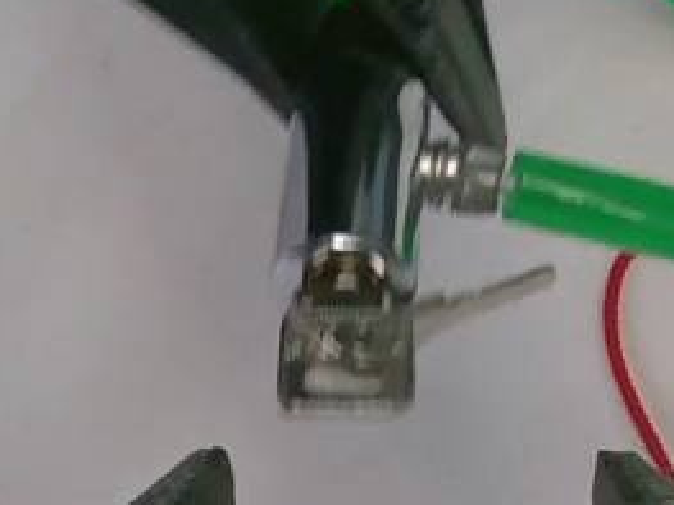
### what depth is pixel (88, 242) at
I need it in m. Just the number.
0.579

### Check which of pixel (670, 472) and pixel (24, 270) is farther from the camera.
pixel (24, 270)

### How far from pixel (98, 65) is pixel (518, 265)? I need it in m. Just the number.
0.249

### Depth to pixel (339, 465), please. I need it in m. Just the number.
0.490

